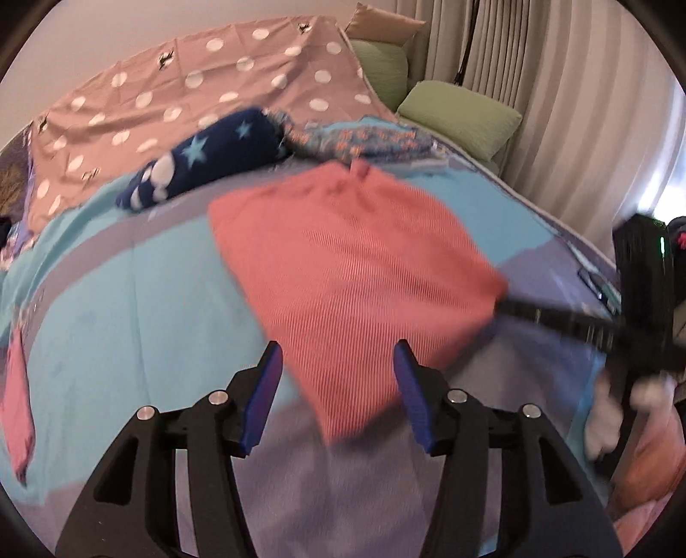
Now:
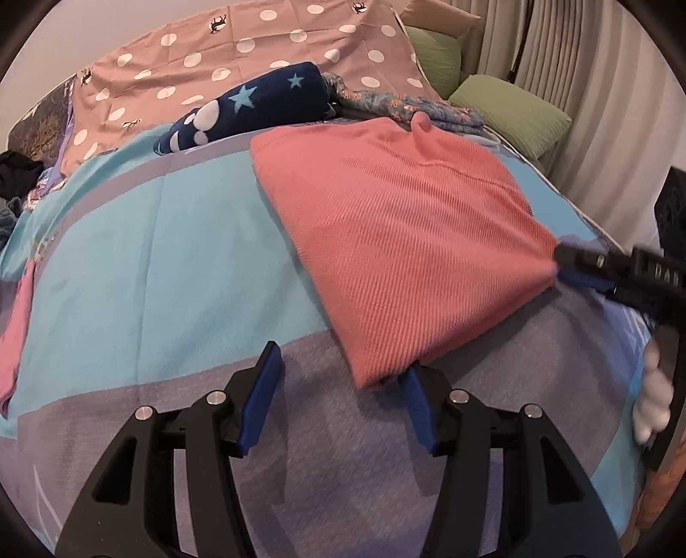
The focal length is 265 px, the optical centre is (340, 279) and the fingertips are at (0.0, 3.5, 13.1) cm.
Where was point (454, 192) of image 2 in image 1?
[397, 251]
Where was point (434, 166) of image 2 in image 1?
[377, 223]
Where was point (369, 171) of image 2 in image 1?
[319, 236]
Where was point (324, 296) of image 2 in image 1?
[293, 370]
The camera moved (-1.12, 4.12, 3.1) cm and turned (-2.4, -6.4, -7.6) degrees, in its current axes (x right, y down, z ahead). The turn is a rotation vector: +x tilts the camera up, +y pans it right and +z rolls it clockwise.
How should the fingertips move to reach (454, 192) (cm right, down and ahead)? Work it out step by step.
Same point in image 1: (397, 251)
Lens distortion: too large to triangulate
Depth ≈ 16.4 cm
Right of the camera ≈ 7.9 cm
Down from the camera ≈ -6.0 cm
Offset = (right, down, depth) - fingertips = (7.9, -6.0, 16.4) - (0.0, 3.5, 13.1) = (7.9, -9.5, 3.3) cm
Would the fingertips close on that exact spot? no
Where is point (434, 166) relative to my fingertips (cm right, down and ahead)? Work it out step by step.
Same point in image 1: (377, 223)
Lens distortion: too large to triangulate
Depth ≈ 19.3 cm
Right of the camera ≈ 7.7 cm
Down from the camera ≈ -9.3 cm
Offset = (right, down, depth) - fingertips = (7.7, -9.3, 19.3) - (0.0, 3.5, 13.1) = (7.7, -12.8, 6.2) cm
Would the fingertips close on that exact spot? no
